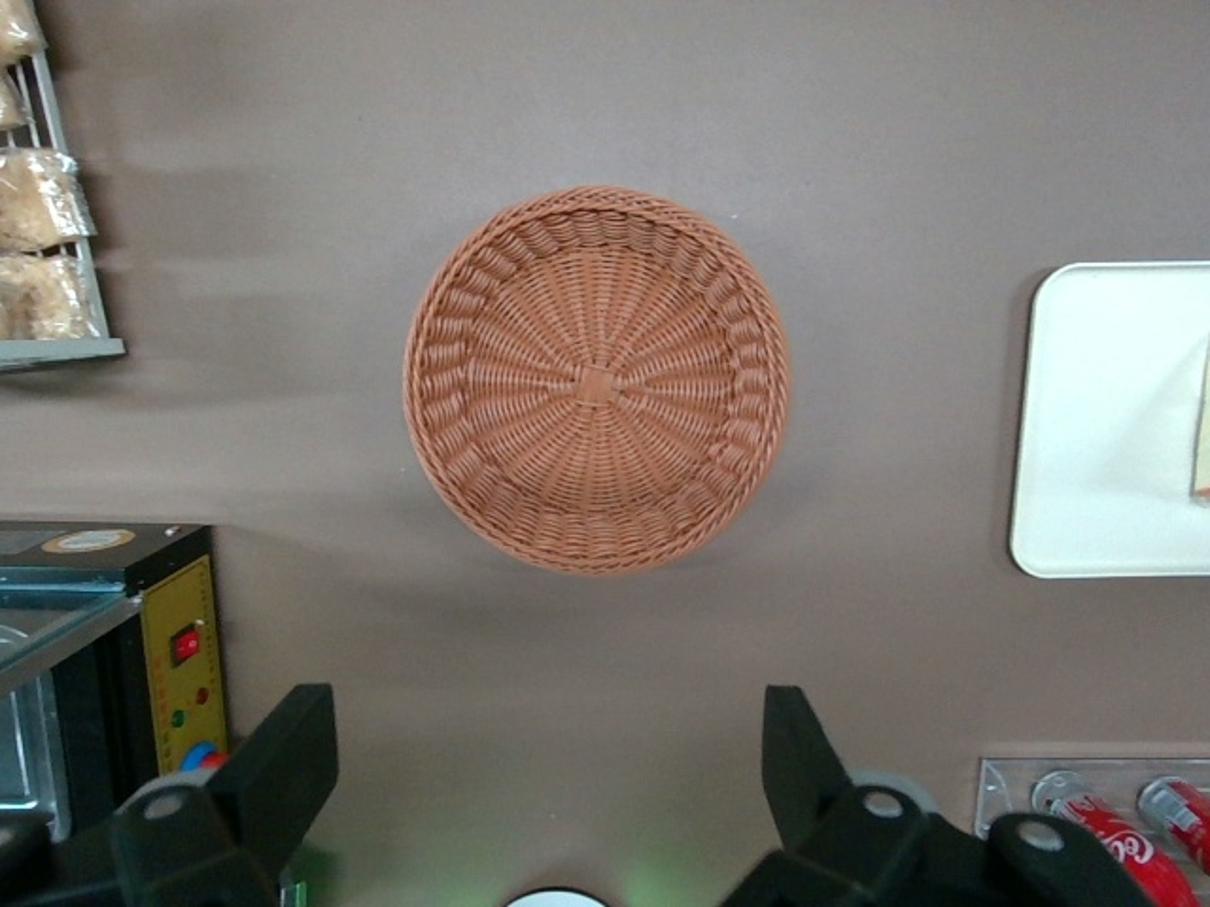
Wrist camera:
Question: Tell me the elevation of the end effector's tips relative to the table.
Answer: The tips are 46.3 centimetres up.

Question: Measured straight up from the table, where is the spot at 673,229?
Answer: It's 5.1 centimetres up.

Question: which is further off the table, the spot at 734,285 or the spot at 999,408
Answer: The spot at 734,285 is higher.

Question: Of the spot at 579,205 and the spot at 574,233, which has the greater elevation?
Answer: It's the spot at 579,205.

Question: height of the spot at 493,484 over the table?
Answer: Its height is 2.1 centimetres.

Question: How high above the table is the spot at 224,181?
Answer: It's 0.0 centimetres up.

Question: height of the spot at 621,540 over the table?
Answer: It's 3.6 centimetres up.

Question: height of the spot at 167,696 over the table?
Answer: Its height is 9.6 centimetres.

